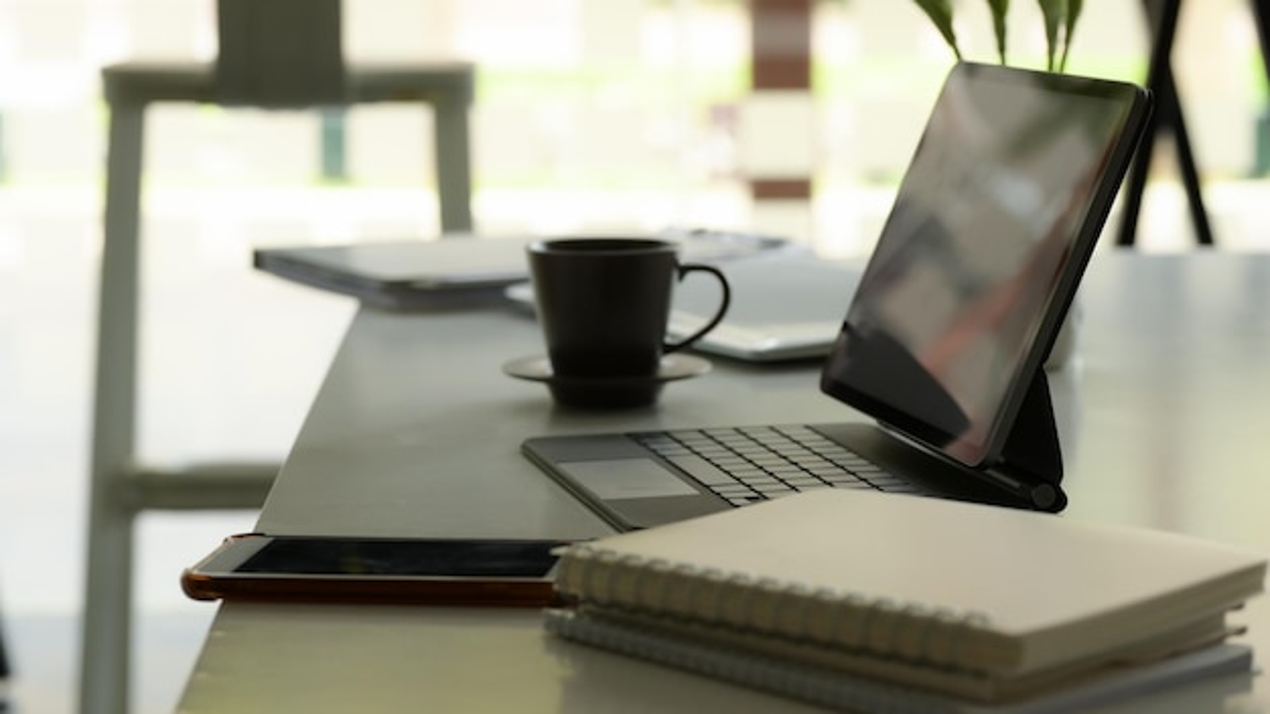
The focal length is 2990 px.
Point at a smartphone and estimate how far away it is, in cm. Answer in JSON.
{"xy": [376, 570], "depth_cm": 124.9}
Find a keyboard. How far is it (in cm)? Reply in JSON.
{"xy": [767, 461], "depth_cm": 145.5}
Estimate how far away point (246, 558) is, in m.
1.26
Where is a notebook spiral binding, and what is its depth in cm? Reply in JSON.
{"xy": [767, 605], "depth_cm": 110.6}
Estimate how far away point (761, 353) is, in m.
1.77
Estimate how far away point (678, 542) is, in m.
1.17
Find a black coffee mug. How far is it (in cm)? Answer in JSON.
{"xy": [611, 303], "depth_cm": 162.9}
